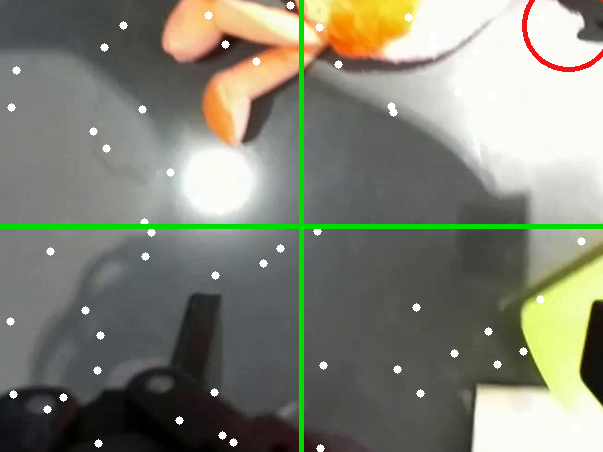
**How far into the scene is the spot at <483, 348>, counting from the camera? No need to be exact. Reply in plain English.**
It's about 331 millimetres away.

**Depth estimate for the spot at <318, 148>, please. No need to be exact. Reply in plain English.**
336 millimetres or so.

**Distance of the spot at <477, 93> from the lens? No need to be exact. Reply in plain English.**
Looks like 319 millimetres.

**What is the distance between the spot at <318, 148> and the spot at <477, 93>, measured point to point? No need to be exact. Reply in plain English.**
Somewhere around 79 millimetres.

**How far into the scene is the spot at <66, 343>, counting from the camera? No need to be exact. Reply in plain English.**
Around 375 millimetres.

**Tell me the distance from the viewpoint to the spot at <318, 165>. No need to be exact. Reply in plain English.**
337 millimetres from the camera.

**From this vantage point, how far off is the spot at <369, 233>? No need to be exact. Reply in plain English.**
Maybe 335 millimetres.

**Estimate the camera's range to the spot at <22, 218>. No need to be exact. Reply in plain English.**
Approximately 373 millimetres.

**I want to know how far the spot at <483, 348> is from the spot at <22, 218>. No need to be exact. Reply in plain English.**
I'd say 255 millimetres.

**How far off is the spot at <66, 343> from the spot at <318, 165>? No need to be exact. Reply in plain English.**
My estimate is 175 millimetres.

